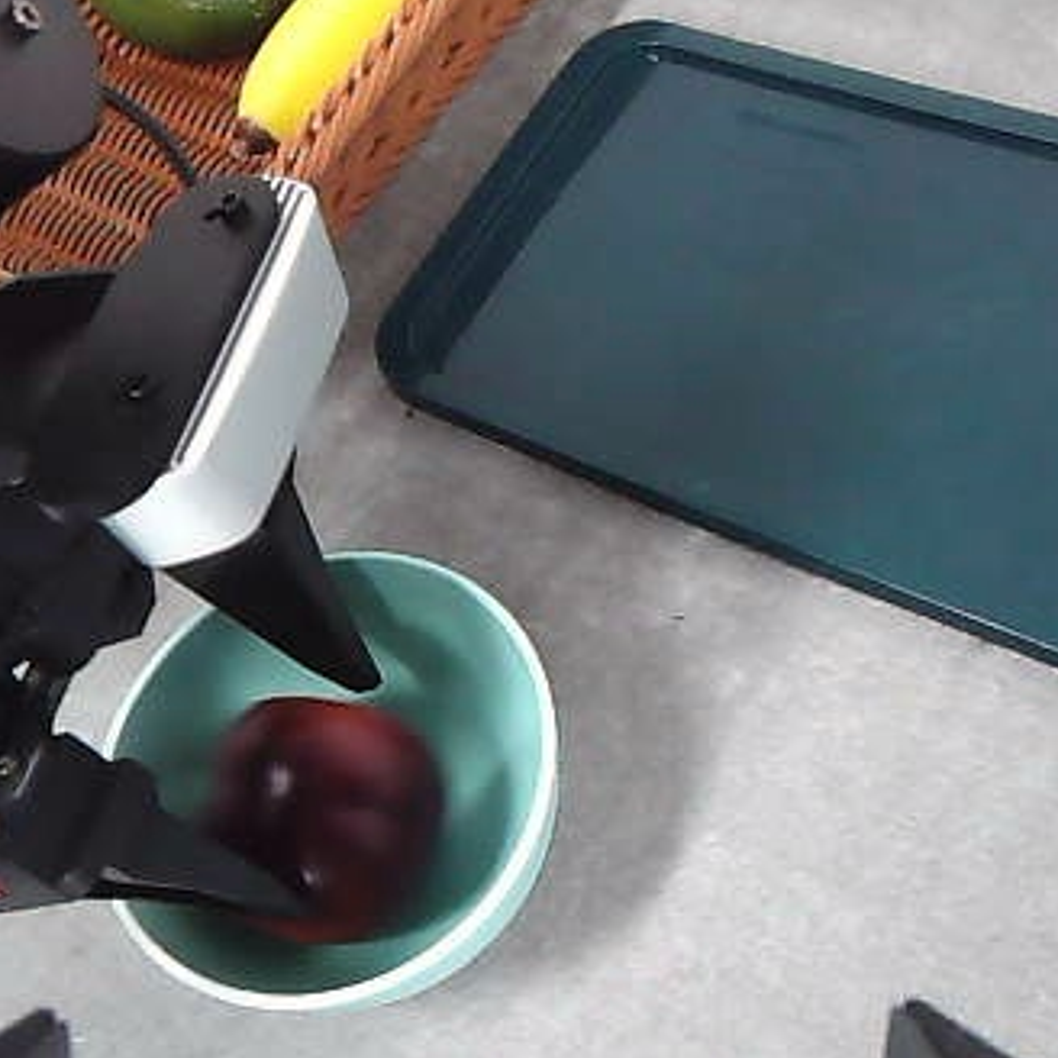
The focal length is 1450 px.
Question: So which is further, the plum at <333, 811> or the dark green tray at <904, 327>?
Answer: The more distant is the dark green tray.

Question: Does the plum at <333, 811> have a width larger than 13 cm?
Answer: no

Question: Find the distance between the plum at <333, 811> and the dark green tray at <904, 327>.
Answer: Looks like 22.1 cm.

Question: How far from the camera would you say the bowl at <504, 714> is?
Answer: I'd estimate 36.7 cm.

